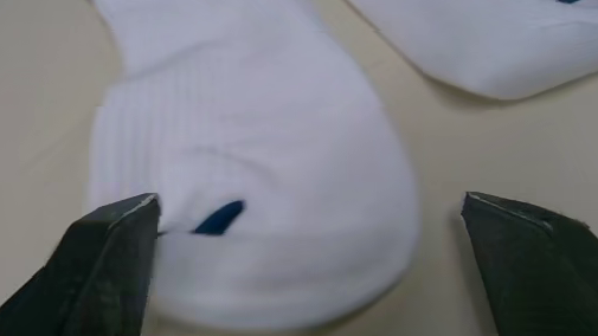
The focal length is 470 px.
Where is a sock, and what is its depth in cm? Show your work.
Pixel: (240, 115)
Edges: (90, 193), (350, 58)
Apparent size = √((350 - 90)² + (193 - 58)²) = 293 px
Actual size ≈ 8.4 cm
Distance = focal length · actual size / apparent size = 470 · 8.4 / 293 = 13.5 cm
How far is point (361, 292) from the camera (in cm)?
10.0
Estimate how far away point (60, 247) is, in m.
0.070
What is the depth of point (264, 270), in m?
0.099
